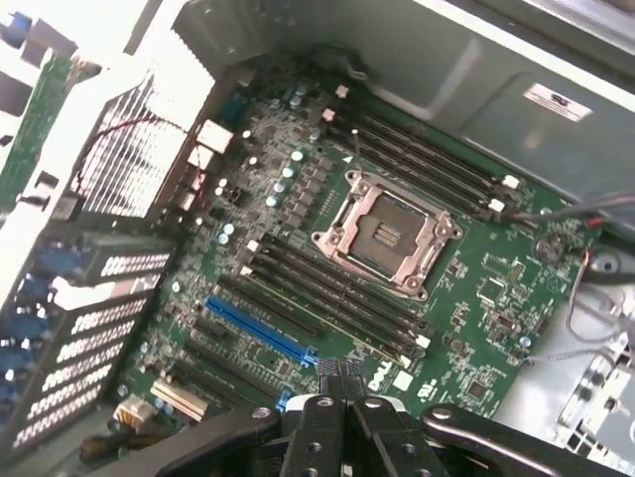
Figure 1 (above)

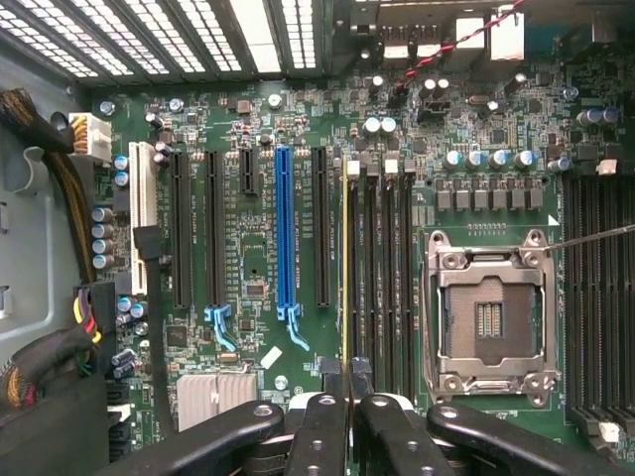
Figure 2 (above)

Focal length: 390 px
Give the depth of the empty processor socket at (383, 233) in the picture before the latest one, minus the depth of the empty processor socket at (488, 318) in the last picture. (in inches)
3.4in
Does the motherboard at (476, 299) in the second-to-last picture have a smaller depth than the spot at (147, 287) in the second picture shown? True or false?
false
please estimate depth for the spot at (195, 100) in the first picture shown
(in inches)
roughly 10.7in
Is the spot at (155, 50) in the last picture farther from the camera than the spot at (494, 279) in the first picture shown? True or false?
false
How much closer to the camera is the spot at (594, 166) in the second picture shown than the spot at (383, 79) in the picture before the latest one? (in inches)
3.3in
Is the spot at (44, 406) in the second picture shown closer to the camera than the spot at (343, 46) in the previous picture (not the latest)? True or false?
true
